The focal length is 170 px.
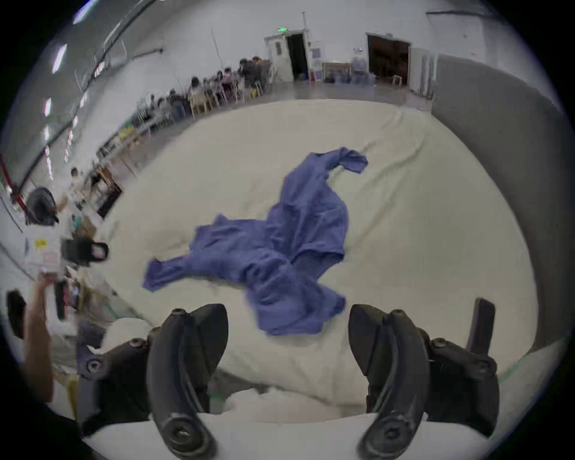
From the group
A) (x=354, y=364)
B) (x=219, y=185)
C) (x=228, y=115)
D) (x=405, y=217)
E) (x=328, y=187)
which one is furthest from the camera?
(x=228, y=115)

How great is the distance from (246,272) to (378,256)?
244 mm

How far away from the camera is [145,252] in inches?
15.94

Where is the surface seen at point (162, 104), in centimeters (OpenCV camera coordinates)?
(-422.4, -427.0, 364.0)

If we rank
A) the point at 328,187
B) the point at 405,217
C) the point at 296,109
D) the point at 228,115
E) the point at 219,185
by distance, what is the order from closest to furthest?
the point at 405,217, the point at 328,187, the point at 219,185, the point at 296,109, the point at 228,115

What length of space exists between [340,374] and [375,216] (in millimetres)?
311

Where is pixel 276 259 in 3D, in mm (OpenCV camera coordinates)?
(-17, 47, 265)

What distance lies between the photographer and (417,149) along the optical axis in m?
0.473

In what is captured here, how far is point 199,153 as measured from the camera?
2.352 feet

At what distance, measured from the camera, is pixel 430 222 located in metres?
0.302

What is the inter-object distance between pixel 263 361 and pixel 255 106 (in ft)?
4.861

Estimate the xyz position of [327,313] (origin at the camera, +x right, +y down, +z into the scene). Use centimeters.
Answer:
(5.9, 12.3, 22.8)

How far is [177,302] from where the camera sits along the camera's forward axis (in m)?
0.300

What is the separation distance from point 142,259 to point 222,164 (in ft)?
1.442

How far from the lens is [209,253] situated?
0.326 metres

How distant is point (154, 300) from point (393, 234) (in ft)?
1.863

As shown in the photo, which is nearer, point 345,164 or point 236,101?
point 345,164

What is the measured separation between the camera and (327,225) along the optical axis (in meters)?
0.340

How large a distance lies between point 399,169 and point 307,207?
32.4 centimetres

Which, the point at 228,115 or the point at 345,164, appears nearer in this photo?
the point at 345,164

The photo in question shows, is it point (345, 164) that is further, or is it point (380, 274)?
point (345, 164)

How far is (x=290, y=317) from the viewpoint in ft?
0.734

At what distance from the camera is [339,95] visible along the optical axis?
295.5 cm
